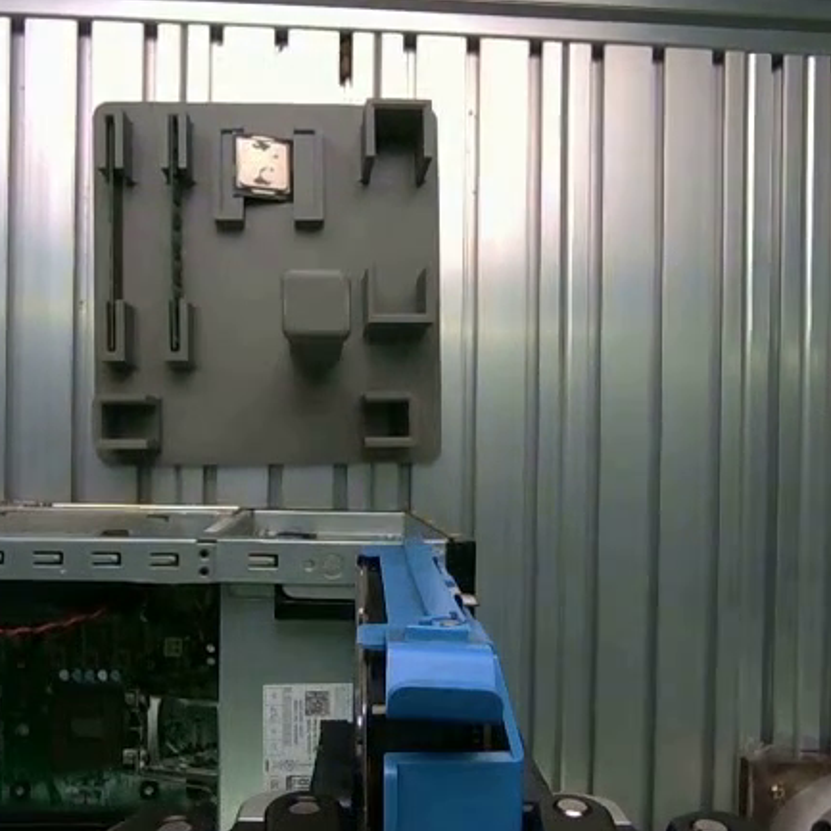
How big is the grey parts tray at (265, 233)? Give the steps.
Actual size ≈ 21.4 cm
Opposite edges: (264, 105), (268, 462)
Size in the image = √((268 - 264)² + (462 - 105)²) = 357 px
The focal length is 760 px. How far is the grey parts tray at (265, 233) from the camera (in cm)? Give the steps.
Depth = focal length × actual size / size in the image = 760 × 21.4 / 357 = 45.6 cm
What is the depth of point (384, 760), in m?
0.115
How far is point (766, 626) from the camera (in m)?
0.483
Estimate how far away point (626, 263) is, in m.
0.477
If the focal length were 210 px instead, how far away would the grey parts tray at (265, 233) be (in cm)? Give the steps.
Depth = focal length × actual size / size in the image = 210 × 21.4 / 357 = 12.6 cm
